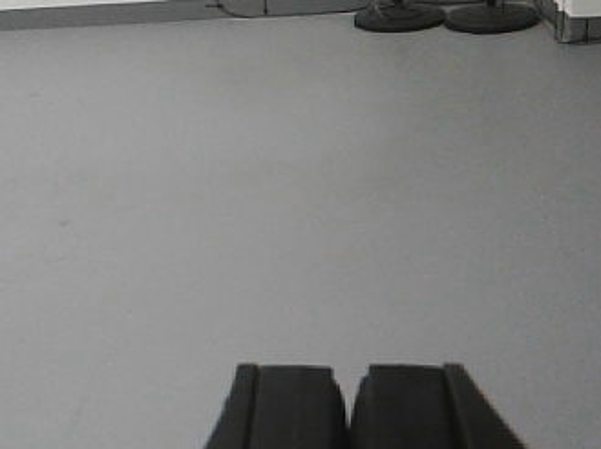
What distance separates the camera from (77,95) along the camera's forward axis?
3252 mm

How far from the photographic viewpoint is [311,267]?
2.010 m

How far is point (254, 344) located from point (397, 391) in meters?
1.651

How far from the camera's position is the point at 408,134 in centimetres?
267.8

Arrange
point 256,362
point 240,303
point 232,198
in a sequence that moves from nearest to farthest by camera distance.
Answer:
point 256,362 → point 240,303 → point 232,198

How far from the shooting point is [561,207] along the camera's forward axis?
2.173 metres

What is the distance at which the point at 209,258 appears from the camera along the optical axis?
2.092 meters

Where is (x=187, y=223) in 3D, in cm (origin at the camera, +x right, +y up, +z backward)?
(-28.0, 0.1, -226.4)

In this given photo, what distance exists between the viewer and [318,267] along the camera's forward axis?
2006 millimetres

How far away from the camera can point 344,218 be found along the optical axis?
221.3cm

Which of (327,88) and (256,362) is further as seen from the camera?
(327,88)

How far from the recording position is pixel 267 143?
8.881 feet

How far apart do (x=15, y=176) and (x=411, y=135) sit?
114.6 cm

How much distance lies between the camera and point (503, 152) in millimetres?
2495

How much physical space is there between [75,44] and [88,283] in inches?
82.12

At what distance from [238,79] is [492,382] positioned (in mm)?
1983

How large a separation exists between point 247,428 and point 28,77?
139.98 inches

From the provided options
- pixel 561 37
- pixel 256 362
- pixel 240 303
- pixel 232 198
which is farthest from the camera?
pixel 561 37

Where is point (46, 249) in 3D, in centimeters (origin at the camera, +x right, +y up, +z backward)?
(-60.1, -5.9, -219.5)

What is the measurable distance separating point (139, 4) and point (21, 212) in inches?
77.40

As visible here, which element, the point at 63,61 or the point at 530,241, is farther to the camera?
the point at 63,61

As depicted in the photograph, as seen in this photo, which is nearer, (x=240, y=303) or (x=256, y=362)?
(x=256, y=362)

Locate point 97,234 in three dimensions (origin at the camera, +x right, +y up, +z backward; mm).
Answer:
(-493, -25, -2242)
